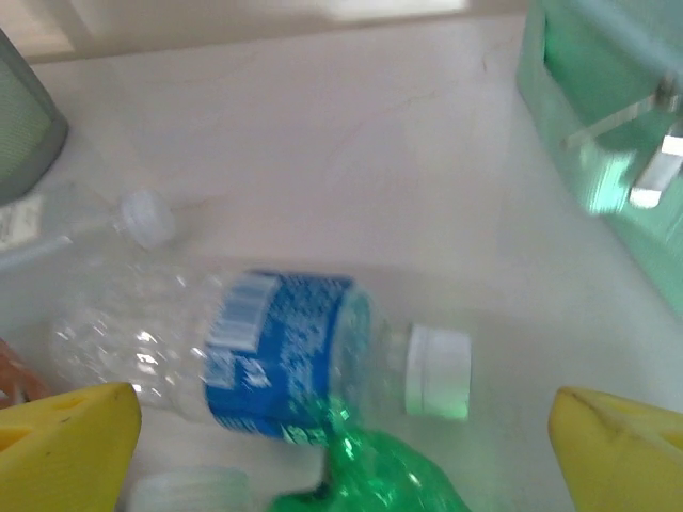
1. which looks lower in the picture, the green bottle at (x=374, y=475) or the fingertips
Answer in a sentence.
In the picture, the green bottle at (x=374, y=475) appears lower than the fingertips.
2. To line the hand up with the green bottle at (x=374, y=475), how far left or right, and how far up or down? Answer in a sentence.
That's 0.3 inches to the right and 1.4 inches down.
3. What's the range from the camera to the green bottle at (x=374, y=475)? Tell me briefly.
Looks like 4.6 inches.
